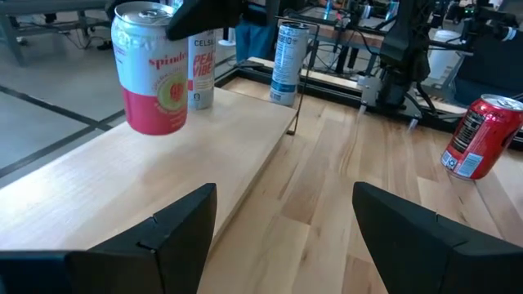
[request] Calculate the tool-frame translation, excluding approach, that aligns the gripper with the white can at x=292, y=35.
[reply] 1.7 in right, 3.4 in up
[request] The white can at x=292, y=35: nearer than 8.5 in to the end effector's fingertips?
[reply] No
